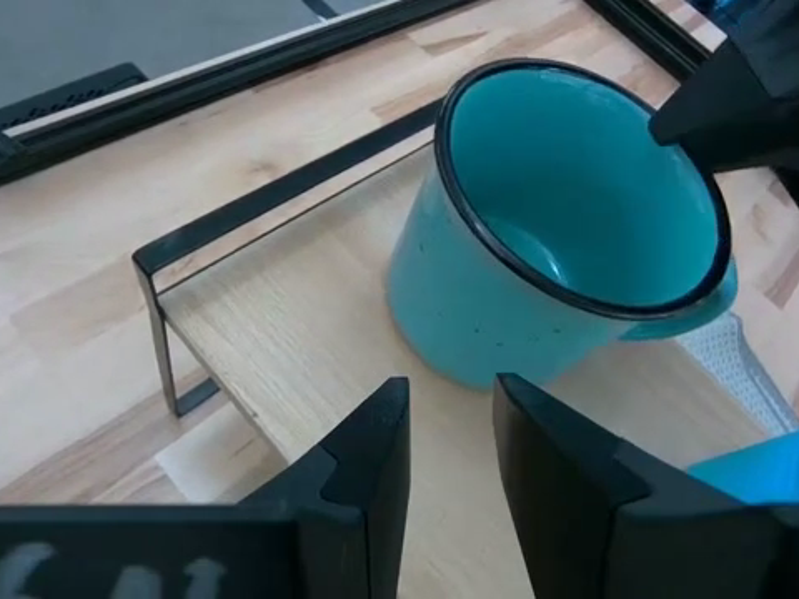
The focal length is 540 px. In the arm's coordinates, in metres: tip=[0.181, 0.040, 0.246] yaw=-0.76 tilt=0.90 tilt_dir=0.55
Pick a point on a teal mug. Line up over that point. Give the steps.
Teal mug: at (563, 257)
Where the gripper would land: (286, 536)
Offset right in the picture ≈ 0.090 m
Offset up in the picture ≈ 0.101 m
Picture right, in the arm's axes = (cos(yaw), sin(yaw)) = (cos(-0.76), sin(-0.76)) = (0.725, -0.689)
Picture up, in the arm's axes = (-sin(yaw), cos(yaw)) = (0.689, 0.725)
Move = offset right · picture right + offset up · picture up = 0.090 · (0.725, -0.689) + 0.101 · (0.689, 0.725) = (0.135, 0.011) m
Goal = tip + move = (0.181, 0.040) + (0.135, 0.011) = (0.316, 0.051) m
Distance to move = √(0.135² + 0.011²) = 0.135 m
Lined up before moving (within 0.02 m)? 0.135 ≥ 0.02, so no
